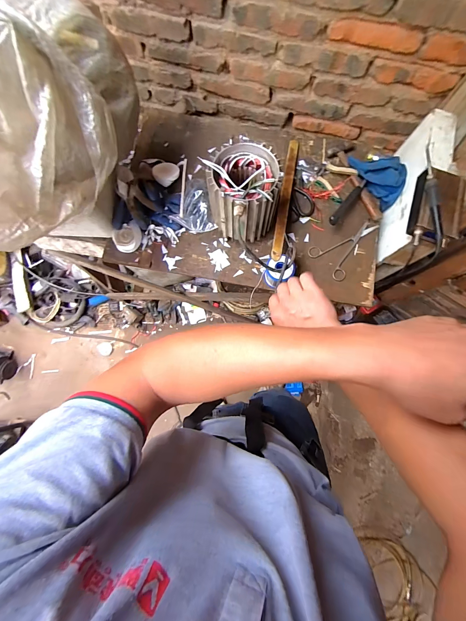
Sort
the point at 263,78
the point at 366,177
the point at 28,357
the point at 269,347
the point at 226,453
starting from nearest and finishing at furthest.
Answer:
the point at 269,347
the point at 226,453
the point at 366,177
the point at 263,78
the point at 28,357

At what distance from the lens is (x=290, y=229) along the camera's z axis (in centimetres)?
68.0

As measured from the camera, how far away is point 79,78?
0.380 metres

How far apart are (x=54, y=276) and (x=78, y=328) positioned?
0.304 metres

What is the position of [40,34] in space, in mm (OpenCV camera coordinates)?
(-249, -358, 349)

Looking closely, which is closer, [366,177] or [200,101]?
[366,177]

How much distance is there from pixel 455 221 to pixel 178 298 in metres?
0.802

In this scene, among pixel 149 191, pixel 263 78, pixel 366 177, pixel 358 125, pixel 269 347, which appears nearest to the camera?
pixel 269 347

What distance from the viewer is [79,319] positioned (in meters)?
1.409

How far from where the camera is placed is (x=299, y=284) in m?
0.397

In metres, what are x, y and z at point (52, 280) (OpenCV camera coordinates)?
(-0.931, -0.153, 1.393)

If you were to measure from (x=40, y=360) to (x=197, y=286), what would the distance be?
0.879 meters

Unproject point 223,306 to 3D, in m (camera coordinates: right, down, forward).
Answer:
(-0.049, -0.022, 1.459)

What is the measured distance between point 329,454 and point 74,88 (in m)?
1.397

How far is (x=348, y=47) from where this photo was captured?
2.112ft

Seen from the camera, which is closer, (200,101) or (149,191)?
(149,191)

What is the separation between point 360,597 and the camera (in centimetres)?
23.0

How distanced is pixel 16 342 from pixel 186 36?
4.945ft

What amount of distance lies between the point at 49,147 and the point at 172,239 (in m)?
0.315

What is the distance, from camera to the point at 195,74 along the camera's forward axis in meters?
0.776

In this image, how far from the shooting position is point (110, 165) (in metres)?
0.457

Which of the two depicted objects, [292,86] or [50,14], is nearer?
[50,14]

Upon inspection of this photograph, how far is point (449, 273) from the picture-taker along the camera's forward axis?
0.936 meters
